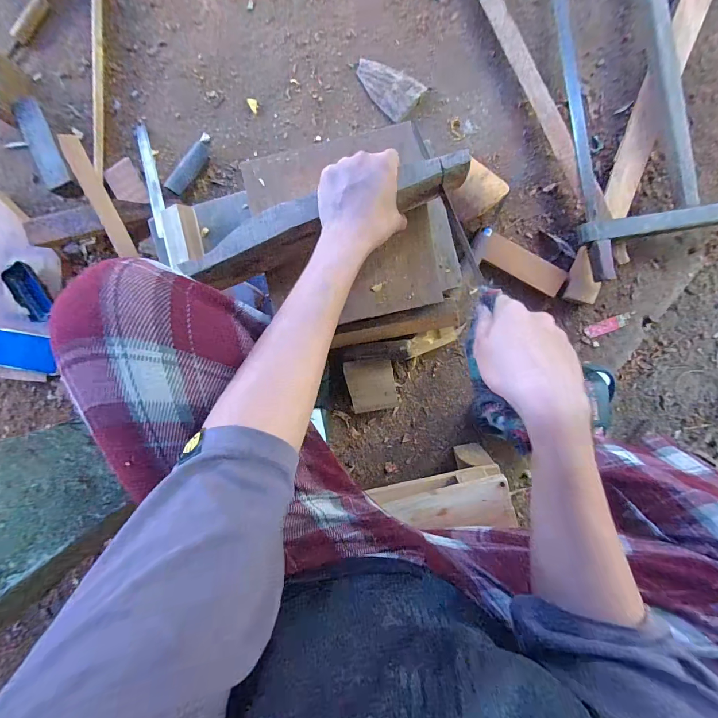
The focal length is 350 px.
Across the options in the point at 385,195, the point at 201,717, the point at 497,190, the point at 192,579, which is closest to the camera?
the point at 201,717

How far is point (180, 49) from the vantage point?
0.651 m

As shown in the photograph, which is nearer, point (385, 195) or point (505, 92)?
point (385, 195)

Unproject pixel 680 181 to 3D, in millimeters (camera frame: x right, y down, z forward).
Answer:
(550, -303, 590)

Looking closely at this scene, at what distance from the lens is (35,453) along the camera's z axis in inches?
16.42

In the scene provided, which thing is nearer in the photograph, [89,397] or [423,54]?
[89,397]

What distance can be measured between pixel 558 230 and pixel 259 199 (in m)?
0.554

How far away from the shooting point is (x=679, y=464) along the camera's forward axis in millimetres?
471

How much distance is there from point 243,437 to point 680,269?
86.1cm

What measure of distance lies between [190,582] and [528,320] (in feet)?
0.927

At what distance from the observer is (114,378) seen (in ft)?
0.796

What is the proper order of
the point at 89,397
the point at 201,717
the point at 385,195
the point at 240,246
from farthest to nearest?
the point at 240,246
the point at 385,195
the point at 89,397
the point at 201,717

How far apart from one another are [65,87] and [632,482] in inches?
45.50

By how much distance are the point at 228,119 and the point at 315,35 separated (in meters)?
0.222

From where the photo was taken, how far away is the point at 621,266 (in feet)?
2.131

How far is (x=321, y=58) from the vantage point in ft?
2.111

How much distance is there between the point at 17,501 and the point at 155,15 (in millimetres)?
843

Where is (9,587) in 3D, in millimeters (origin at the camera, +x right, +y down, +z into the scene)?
(-302, 197, 298)

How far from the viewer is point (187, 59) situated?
25.63 inches

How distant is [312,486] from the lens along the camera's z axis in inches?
13.70

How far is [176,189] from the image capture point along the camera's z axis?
0.624 m

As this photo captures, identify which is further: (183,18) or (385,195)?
(183,18)

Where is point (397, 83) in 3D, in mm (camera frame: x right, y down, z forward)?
(71, -506, 634)
